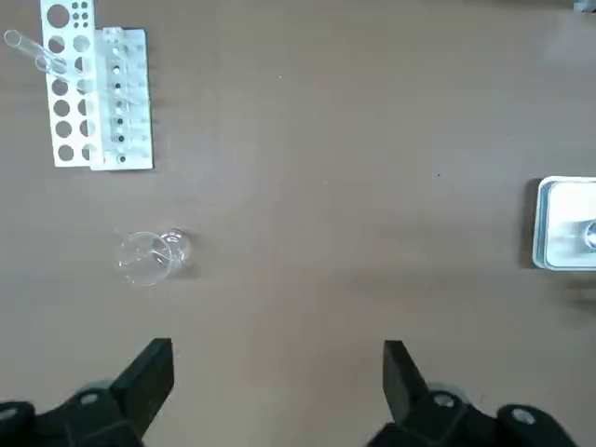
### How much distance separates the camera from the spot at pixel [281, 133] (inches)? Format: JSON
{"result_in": 23.3}

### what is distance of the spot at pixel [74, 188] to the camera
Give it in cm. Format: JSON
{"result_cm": 60.4}

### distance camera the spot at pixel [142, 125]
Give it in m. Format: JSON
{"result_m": 0.588}

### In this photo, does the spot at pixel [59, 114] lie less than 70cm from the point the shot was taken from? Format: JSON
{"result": true}

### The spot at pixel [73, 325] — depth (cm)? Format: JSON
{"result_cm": 62.4}

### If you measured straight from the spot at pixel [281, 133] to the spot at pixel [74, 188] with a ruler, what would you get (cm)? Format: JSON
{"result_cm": 36.2}

